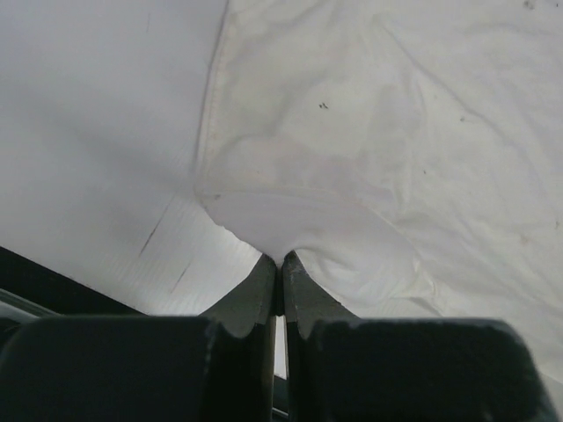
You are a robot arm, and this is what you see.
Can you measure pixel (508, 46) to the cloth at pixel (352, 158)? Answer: 22.5cm
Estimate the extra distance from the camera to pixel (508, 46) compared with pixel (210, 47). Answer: 7.1cm
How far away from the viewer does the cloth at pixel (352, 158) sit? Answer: 34.0cm
